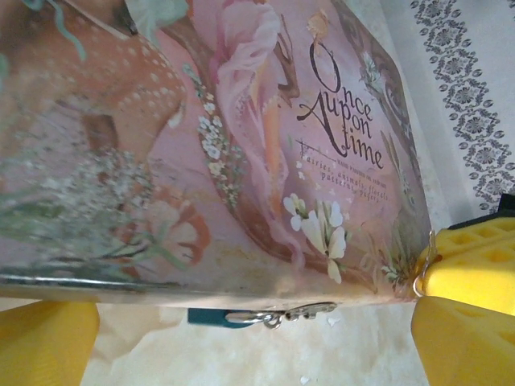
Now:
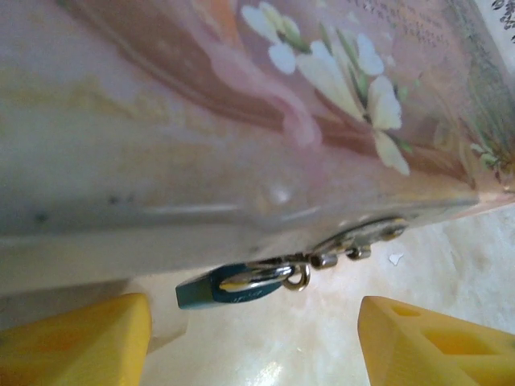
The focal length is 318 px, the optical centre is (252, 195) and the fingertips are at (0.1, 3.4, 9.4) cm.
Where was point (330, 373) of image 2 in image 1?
out of view
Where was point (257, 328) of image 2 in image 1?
[225, 340]
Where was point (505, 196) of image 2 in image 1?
[396, 299]
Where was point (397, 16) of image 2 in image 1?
[358, 185]
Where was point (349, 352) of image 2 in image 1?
[281, 378]
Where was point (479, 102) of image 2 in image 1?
[398, 237]
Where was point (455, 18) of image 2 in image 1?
[397, 178]
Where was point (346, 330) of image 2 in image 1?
[283, 362]
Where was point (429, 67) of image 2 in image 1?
[370, 217]
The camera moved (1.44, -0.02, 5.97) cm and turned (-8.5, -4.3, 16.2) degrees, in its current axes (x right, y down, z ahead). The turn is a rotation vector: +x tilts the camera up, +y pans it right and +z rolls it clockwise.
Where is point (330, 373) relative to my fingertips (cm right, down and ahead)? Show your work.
Same point in image 1: out of view, so can't triangulate
Depth by eye: about 13.6 cm
Right of the camera = (x - centre x) * depth / focal length = (330 - 252) * 13.6 / 318 = 3.3 cm
Down from the camera = (y - centre y) * depth / focal length = (373 - 195) * 13.6 / 318 = 7.6 cm
From the fingertips = (right, down, depth) - fingertips = (3.3, 7.6, 13.6) - (0.1, 3.4, 9.4) = (3.2, 4.2, 4.2) cm
Would the fingertips close on that exact spot? no
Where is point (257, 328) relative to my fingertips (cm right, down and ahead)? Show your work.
Same point in image 1: (225, 340)
Lens distortion: small
Without the rotation = (225, 340) rotated by (8.5, 4.3, -16.2) degrees = (282, 285)
Shift in y = 285 - 328 = -43 px
Pixels from centre = 285 - 195 = 90 px
Depth = (focal length * move down - pixels from centre * move ahead) / shift = (318 * (-0.02) - 90 * 5.97) / (-43) = (-6.36 - 537.3) / (-43) = -543.66 / (-43) = 12.6 cm
Right of the camera = (x - centre x) * depth / focal length = (257 - 252) * 12.6 / 318 = 0.2 cm
Down from the camera = (y - centre y) * depth / focal length = (328 - 195) * 12.6 / 318 = 5.3 cm
From the fingertips = (right, down, depth) - fingertips = (0.2, 5.3, 12.6) - (0.1, 3.4, 9.4) = (0.1, 1.9, 3.2) cm
Would the fingertips close on that exact spot? no
